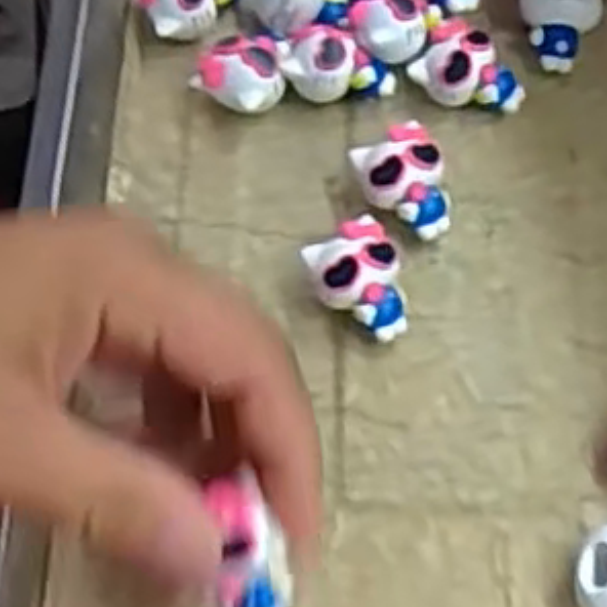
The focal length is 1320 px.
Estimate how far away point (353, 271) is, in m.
0.374
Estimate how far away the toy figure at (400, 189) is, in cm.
40.0
